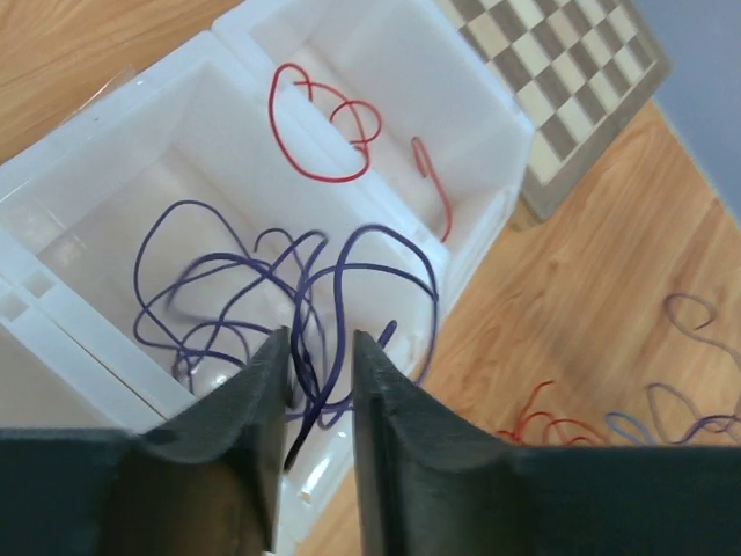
Input: To drag the white three-compartment tray seen at (61, 240) toward the middle of the image, which side of it do you hold, right or left?
Output: Right.
Input: For someone standing behind the camera and looking the same way, is the white three-compartment tray seen at (61, 240) to their right or left?
Output: Left.
